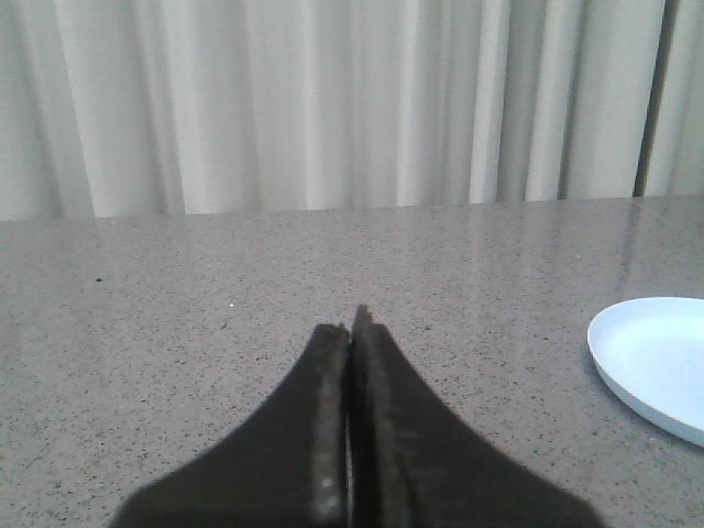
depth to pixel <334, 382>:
9.2 cm
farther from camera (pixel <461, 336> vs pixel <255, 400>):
Pixel <461, 336>
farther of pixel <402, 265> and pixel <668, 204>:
Pixel <668, 204>
